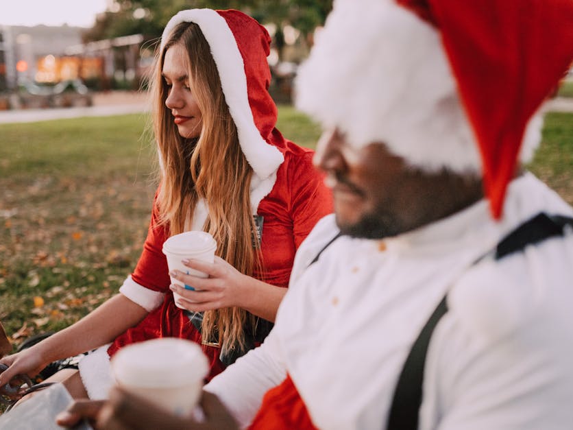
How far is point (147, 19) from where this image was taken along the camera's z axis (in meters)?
46.7

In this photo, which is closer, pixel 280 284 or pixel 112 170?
pixel 280 284

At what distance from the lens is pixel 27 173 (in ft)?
34.6

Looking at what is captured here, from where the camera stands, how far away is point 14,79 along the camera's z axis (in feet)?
160

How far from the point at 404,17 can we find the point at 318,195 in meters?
1.37

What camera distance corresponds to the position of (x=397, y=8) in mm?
1080

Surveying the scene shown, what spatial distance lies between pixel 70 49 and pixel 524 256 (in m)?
61.3

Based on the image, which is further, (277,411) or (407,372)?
(277,411)

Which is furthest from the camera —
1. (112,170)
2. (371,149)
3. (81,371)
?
(112,170)

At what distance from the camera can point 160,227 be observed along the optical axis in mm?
2485

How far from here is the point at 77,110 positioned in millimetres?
25562

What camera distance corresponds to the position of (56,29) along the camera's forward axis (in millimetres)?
57463

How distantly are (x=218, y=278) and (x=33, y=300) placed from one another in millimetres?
3685

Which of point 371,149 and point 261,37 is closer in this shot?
point 371,149

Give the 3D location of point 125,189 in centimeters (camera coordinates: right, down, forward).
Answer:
(-299, -47, 957)

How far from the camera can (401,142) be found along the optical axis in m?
1.11

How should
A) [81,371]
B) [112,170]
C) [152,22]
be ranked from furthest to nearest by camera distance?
1. [152,22]
2. [112,170]
3. [81,371]

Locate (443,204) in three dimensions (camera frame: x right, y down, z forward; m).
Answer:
(0.35, -0.02, 1.16)

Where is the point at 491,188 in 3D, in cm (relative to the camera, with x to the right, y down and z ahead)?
(39, -5, 99)

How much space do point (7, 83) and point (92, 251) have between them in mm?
41850

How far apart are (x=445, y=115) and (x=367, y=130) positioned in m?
0.16

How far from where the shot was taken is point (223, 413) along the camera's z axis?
4.68 feet

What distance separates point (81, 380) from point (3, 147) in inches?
519
